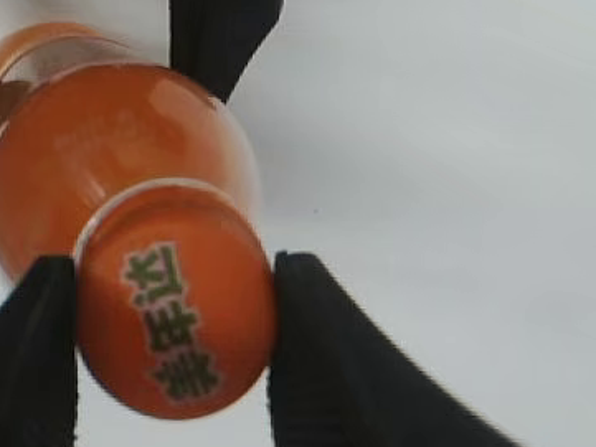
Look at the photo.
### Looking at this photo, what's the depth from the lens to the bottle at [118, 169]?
13.2 centimetres

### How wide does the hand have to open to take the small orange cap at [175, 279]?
2.7 centimetres

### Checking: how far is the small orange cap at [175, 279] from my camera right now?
10.6 centimetres

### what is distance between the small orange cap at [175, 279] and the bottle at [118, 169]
3.1 centimetres

